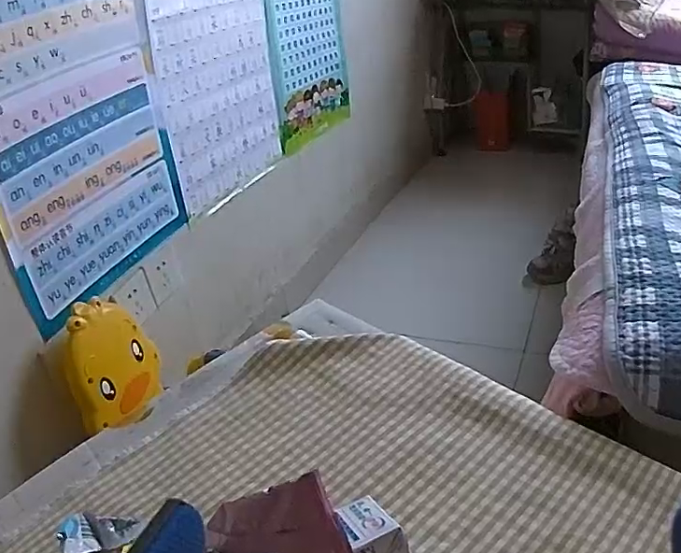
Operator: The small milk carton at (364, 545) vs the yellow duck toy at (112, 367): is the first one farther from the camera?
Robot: no
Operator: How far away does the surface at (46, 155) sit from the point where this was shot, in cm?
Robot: 77 centimeters
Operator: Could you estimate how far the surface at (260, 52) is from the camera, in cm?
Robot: 123 centimeters
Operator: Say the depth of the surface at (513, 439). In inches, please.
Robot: 17 inches
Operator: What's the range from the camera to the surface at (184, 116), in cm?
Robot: 105 centimeters
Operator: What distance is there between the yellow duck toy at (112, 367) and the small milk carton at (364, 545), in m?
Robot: 0.63 meters
